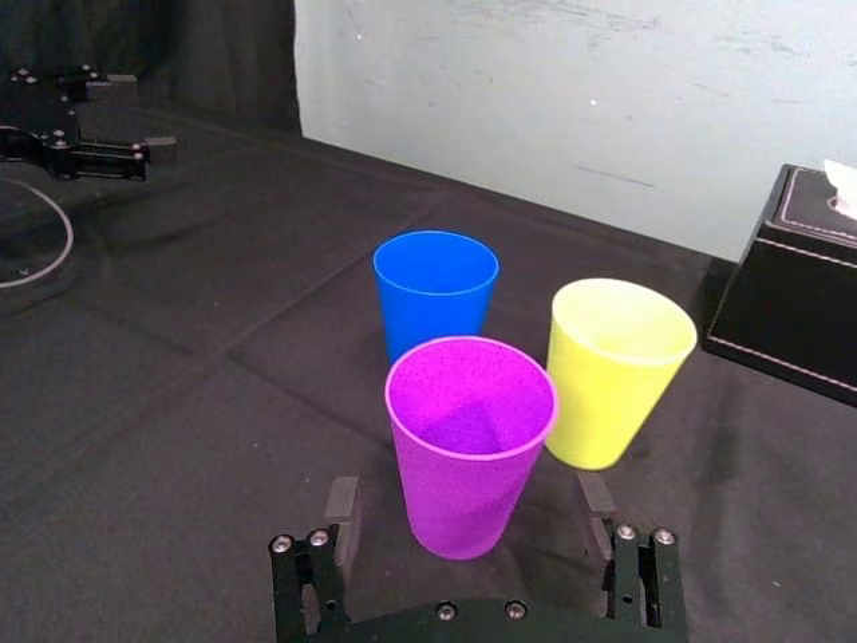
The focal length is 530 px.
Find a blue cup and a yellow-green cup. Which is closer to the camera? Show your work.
Blue cup: at (435, 275), depth ≈ 30.8 cm
Yellow-green cup: at (623, 338), depth ≈ 27.0 cm
Compare the depths: 27.0 < 30.8
Answer: yellow-green cup
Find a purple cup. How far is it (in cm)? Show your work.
Position in the image: (472, 402)
Edges: (411, 526), (498, 342)
Span in the image = √((498 - 411)² + (526 - 342)²) = 204 px
Real span ≈ 8.7 cm
Depth = focal length × real span / span in the image = 530 × 8.7 / 204 = 22.6 cm
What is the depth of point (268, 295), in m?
0.379
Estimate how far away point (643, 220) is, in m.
0.737
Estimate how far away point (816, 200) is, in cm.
32.7
